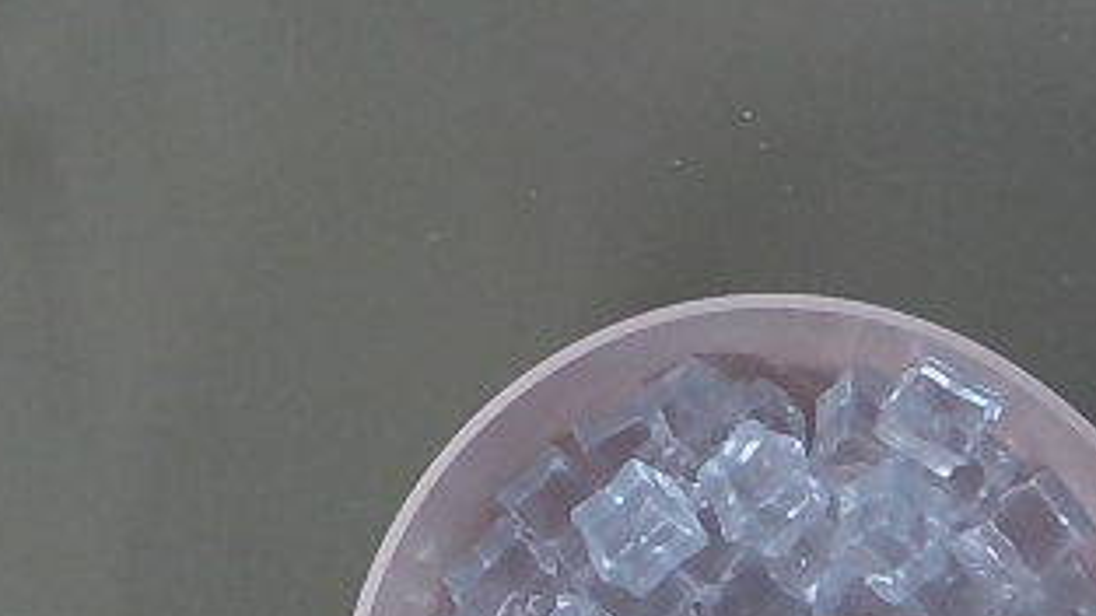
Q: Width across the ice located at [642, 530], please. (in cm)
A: 2.9
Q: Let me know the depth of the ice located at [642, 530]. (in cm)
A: 39.7
